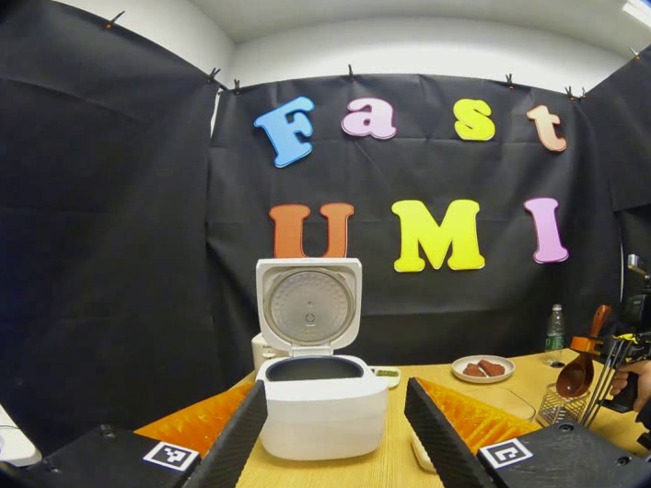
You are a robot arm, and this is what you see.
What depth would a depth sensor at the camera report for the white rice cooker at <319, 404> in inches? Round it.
14 inches.

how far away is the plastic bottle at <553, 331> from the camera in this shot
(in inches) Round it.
24 inches.

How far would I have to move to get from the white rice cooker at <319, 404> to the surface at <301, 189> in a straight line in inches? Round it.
35 inches.

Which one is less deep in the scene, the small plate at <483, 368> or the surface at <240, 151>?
The small plate at <483, 368>.

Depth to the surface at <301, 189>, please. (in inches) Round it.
42 inches.

